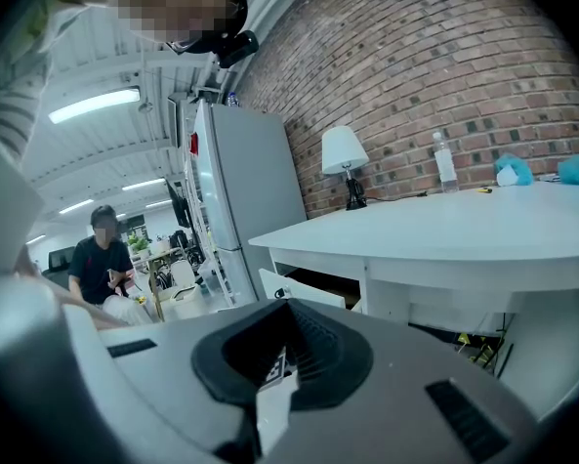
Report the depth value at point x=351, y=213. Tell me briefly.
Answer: The depth is 20.9 inches.
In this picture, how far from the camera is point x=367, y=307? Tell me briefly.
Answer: 9.6 inches.
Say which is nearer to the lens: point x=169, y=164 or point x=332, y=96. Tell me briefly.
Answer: Point x=332, y=96, I think.
